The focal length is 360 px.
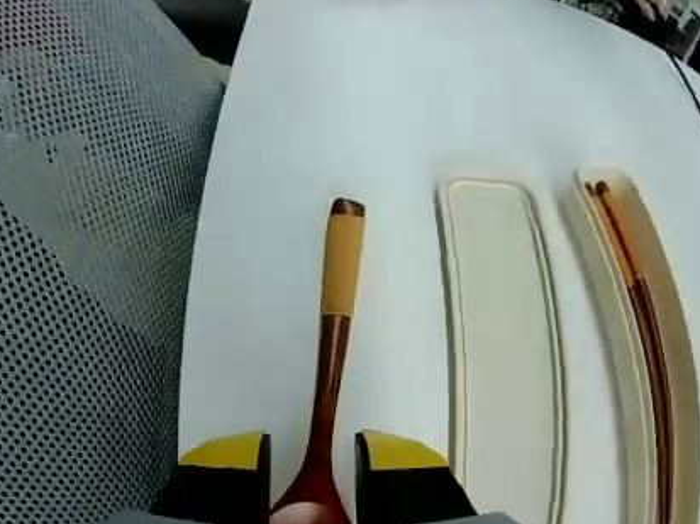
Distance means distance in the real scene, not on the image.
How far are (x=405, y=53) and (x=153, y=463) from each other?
300 millimetres

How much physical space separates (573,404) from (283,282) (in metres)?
0.147

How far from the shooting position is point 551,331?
14.8 cm

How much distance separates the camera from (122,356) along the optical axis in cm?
13.1

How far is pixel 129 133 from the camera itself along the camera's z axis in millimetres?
142

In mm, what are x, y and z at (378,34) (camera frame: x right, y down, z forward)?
(28, -177, 239)

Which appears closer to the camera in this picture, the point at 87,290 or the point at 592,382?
the point at 87,290

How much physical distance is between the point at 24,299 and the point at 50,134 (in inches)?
2.61

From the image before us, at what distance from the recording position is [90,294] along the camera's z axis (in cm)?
11.8

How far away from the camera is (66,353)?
102mm

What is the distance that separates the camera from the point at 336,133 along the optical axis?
0.190 m

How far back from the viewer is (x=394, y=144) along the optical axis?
0.188 meters

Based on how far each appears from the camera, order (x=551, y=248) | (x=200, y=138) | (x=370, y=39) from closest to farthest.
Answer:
1. (x=551, y=248)
2. (x=200, y=138)
3. (x=370, y=39)

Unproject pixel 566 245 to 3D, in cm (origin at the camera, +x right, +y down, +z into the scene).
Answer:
(11.7, -1.0, 16.8)

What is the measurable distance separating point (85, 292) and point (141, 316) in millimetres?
33

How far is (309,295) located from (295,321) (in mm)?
12

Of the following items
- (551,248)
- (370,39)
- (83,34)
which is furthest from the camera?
(370,39)

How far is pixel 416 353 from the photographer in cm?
14.2

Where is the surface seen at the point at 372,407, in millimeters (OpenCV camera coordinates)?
(10, 57, 132)

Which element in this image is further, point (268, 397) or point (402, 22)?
point (402, 22)

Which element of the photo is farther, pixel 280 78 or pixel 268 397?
pixel 280 78

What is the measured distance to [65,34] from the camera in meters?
0.096

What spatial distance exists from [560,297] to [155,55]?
0.816 feet
